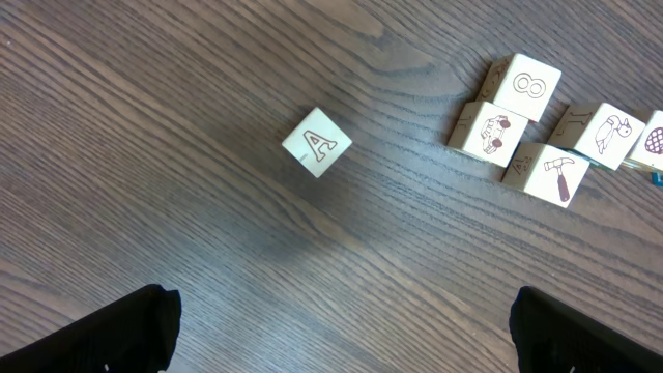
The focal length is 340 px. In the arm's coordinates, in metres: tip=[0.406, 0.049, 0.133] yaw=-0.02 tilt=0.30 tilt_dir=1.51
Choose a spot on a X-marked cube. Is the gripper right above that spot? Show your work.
X-marked cube: at (316, 143)
Going straight down, the gripper lands at: (329, 205)
Gap right in the picture ≈ -0.008 m
Gap up in the picture ≈ 0.043 m
Picture right, in the arm's axes = (cos(yaw), sin(yaw)) = (cos(-0.02), sin(-0.02)) = (1.000, -0.020)
Picture up, in the arm's axes = (-sin(yaw), cos(yaw)) = (0.020, 1.000)
Move = gap right × picture right + gap up × picture up = -0.008 × (1.000, -0.020) + 0.043 × (0.020, 1.000) = (-0.007, 0.043) m
Goal = tip + move = (0.406, 0.049) + (-0.007, 0.043) = (0.399, 0.092) m
Length of the move = √((-0.007)² + 0.043²) = 0.044 m
Lined up (within 0.02 m)? 0.044 ≥ 0.02, so no
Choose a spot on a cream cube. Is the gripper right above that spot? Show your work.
Cream cube: at (489, 130)
Going straight down, the gripper lands at: (329, 205)
Gap right in the picture ≈ 0.092 m
Gap up in the picture ≈ 0.052 m
Picture right, in the arm's axes = (cos(yaw), sin(yaw)) = (cos(-0.02), sin(-0.02)) = (1.000, -0.020)
Picture up, in the arm's axes = (-sin(yaw), cos(yaw)) = (0.020, 1.000)
Move = gap right × picture right + gap up × picture up = 0.092 × (1.000, -0.020) + 0.052 × (0.020, 1.000) = (0.093, 0.050) m
Goal = tip + move = (0.406, 0.049) + (0.093, 0.050) = (0.499, 0.099) m
Length of the move = √(0.093² + 0.050²) = 0.106 m
Lined up (within 0.02 m)? 0.106 ≥ 0.02, so no
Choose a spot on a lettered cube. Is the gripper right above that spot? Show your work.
Lettered cube: at (645, 155)
Going straight down, the gripper lands at: (329, 205)
Gap right in the picture ≈ 0.185 m
Gap up in the picture ≈ 0.039 m
Picture right, in the arm's axes = (cos(yaw), sin(yaw)) = (cos(-0.02), sin(-0.02)) = (1.000, -0.020)
Picture up, in the arm's axes = (-sin(yaw), cos(yaw)) = (0.020, 1.000)
Move = gap right × picture right + gap up × picture up = 0.185 × (1.000, -0.020) + 0.039 × (0.020, 1.000) = (0.186, 0.035) m
Goal = tip + move = (0.406, 0.049) + (0.186, 0.035) = (0.592, 0.084) m
Length of the move = √(0.186² + 0.035²) = 0.189 m
Lined up (within 0.02 m)? 0.189 ≥ 0.02, so no
